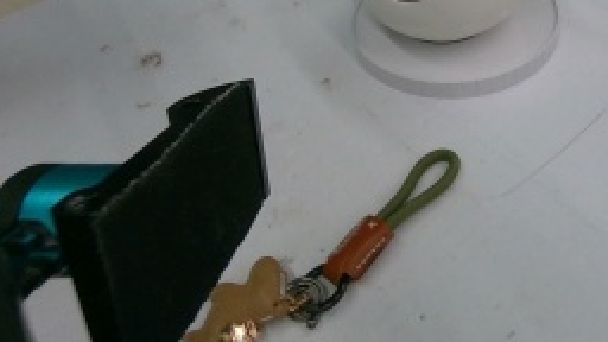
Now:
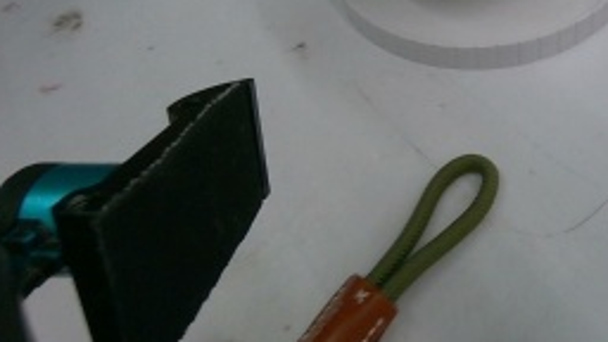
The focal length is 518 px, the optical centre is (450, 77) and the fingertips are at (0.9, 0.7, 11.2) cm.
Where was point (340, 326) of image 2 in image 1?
[358, 243]
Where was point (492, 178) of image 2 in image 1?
[455, 164]
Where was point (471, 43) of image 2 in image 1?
[445, 80]
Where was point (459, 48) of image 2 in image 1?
[437, 83]
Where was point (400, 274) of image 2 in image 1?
[396, 214]
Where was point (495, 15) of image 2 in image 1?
[462, 62]
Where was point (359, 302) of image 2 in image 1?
[371, 228]
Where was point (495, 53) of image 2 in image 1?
[461, 87]
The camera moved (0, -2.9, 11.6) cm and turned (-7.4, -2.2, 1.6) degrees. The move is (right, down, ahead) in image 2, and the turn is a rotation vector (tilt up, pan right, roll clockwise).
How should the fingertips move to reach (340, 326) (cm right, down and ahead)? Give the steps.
Match in image 1: (358, 243)
Lens distortion: small
Corrected for the turn = (358, 243) rotated by (7.4, 2.2, -1.6) degrees = (385, 173)
Disparity in y = 173 - 326 = -153 px
Pixels from centre = 173 - 77 = 96 px
Depth = (focal length * move down - pixels from centre * move ahead) / disparity = (518 * (-2.9) - 96 * 11.6) / (-153) = (-1502.2 - 1113.6) / (-153) = -2615.8 / (-153) = 17.1 cm
Right of the camera = (x - centre x) * depth / focal length = (340 - 450) * 17.1 / 518 = -3.6 cm
Down from the camera = (y - centre y) * depth / focal length = (326 - 77) * 17.1 / 518 = 8.2 cm
From the fingertips = (right, down, depth) - fingertips = (-3.6, 8.2, 17.1) - (0.9, 0.7, 11.2) = (-4.5, 7.5, 5.9) cm
Is that point where the fingertips would close? no
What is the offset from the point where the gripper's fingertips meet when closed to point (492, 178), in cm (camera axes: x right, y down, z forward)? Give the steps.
Match in image 1: (455, 164)
Lens distortion: small
Corrected for the turn = (455, 164) rotated by (7.4, 2.2, -1.6) degrees = (476, 96)
Disparity in y = 96 - 178 = -82 px
Pixels from centre = 96 - 77 = 19 px
Depth = (focal length * move down - pixels from centre * move ahead) / disparity = (518 * (-2.9) - 19 * 11.6) / (-82) = (-1502.2 - 220.4) / (-82) = -1722.6 / (-82) = 21.0 cm
Right of the camera = (x - centre x) * depth / focal length = (492 - 450) * 21.0 / 518 = 1.7 cm
Down from the camera = (y - centre y) * depth / focal length = (178 - 77) * 21.0 / 518 = 4.1 cm
From the fingertips = (right, down, depth) - fingertips = (1.7, 4.1, 21.0) - (0.9, 0.7, 11.2) = (0.8, 3.4, 9.8) cm
Is that point where the fingertips would close? no
